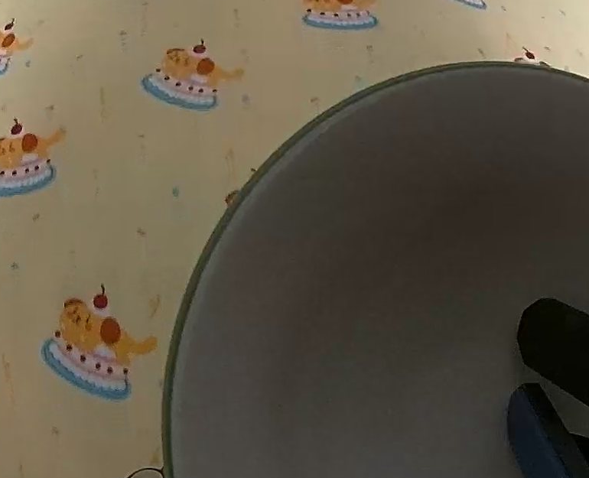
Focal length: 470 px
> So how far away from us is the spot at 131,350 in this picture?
15.5 cm
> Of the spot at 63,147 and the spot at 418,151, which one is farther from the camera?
The spot at 63,147
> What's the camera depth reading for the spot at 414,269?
9.9 cm
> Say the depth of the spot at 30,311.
15.5 cm
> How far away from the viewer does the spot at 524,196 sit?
9.4 cm
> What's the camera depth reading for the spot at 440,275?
10.2 cm
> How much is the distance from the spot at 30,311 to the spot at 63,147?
6.7 cm
